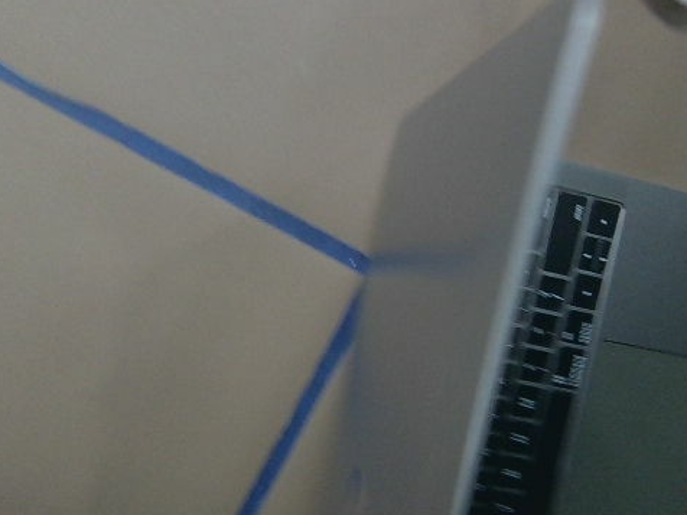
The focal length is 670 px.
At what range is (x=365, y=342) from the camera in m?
0.30

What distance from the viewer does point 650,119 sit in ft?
1.09

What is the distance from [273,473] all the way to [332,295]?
0.09 m

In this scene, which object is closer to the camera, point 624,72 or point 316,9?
point 316,9

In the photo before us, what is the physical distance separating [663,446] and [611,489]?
0.04 meters

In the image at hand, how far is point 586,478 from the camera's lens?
0.33m

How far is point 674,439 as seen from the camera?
34.6 centimetres

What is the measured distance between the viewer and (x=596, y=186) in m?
0.32

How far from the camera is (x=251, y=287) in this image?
319mm

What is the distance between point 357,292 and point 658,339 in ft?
0.51

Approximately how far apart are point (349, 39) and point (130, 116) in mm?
104

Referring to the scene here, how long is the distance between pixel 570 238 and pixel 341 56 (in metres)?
0.14

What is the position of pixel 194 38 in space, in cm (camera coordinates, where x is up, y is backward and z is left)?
(9.6, -30.0, 6.6)

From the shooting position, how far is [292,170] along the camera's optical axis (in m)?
0.31

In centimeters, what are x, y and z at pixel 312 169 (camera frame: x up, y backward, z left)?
(4.1, -31.5, 1.4)

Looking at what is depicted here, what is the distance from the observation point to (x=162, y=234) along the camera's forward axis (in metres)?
0.31

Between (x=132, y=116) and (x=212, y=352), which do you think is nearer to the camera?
(x=132, y=116)

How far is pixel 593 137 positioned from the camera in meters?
0.33

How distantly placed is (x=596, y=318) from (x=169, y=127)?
219 mm

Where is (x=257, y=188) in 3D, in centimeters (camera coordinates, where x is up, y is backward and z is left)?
(3.2, -31.2, 4.0)
